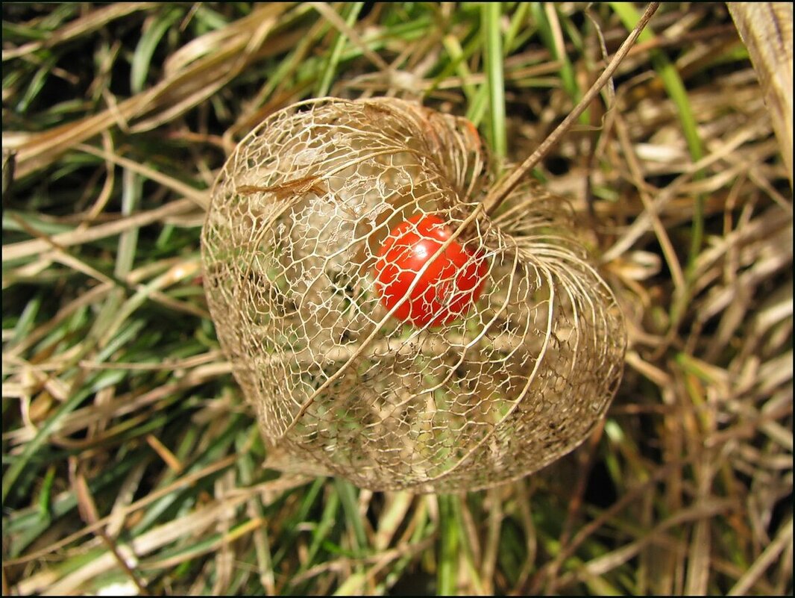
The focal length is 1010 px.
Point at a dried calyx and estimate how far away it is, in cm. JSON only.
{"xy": [402, 302], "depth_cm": 11.1}
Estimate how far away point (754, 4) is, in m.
0.112
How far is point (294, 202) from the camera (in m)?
0.116
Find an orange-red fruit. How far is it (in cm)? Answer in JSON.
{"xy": [435, 280], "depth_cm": 11.3}
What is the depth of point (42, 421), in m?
0.157
